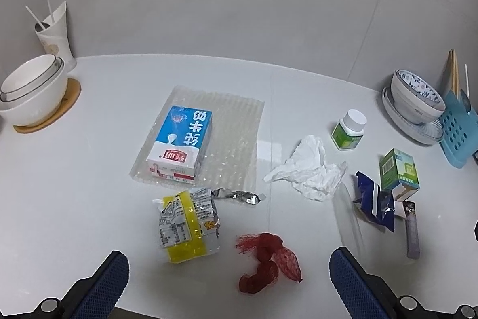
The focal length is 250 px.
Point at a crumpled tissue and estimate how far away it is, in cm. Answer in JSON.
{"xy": [312, 171], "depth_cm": 34.4}
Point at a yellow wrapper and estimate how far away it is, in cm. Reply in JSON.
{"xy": [188, 225], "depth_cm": 28.2}
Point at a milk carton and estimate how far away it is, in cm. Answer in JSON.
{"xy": [178, 142], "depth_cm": 32.2}
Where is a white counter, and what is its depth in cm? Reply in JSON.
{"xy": [28, 211], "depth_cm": 29.4}
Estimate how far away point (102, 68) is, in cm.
50.2
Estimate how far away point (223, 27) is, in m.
0.466
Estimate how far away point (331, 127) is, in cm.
43.0
